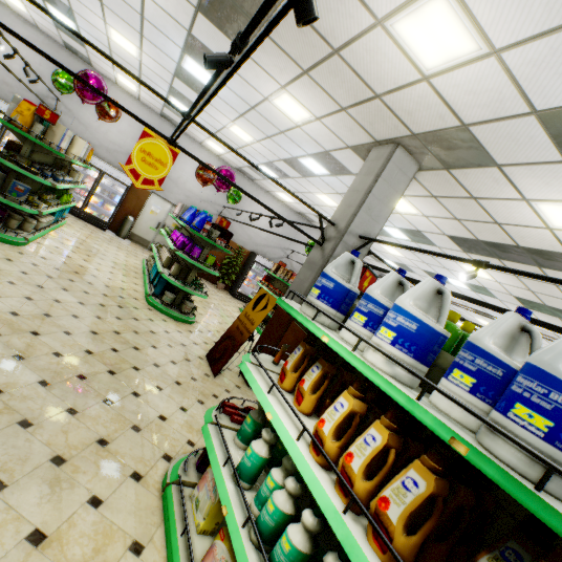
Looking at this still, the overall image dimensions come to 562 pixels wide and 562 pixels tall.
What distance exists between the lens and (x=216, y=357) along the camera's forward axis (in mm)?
5961

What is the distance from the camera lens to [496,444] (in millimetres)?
1162

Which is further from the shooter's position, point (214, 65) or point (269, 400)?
point (214, 65)

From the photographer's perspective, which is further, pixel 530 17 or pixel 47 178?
pixel 47 178

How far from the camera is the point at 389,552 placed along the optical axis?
49.7 inches

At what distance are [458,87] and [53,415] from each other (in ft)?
18.0

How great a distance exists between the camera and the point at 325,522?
6.34 ft

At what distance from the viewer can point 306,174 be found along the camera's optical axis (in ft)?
33.4

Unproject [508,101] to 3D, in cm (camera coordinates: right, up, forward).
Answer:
(250, 198, 394)

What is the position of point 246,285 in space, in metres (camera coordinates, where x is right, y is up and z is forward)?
(-1.65, -0.24, 15.66)

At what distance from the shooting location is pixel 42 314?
14.1ft

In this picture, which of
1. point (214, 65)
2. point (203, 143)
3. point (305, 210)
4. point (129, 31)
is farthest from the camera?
point (305, 210)

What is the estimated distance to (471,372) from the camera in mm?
1487

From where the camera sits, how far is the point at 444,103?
14.7 feet

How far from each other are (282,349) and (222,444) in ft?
3.11

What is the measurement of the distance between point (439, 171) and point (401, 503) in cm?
593

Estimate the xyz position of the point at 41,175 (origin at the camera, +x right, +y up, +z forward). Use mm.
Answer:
(-4618, 2021, 6250)

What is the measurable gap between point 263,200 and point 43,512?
1473cm

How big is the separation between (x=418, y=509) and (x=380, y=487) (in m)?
0.34

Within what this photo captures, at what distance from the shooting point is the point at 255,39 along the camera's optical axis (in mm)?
1478

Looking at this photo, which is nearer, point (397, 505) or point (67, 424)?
point (397, 505)

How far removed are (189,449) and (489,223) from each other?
6759mm

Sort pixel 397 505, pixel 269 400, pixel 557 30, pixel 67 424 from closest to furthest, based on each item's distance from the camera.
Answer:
pixel 397 505 < pixel 269 400 < pixel 67 424 < pixel 557 30
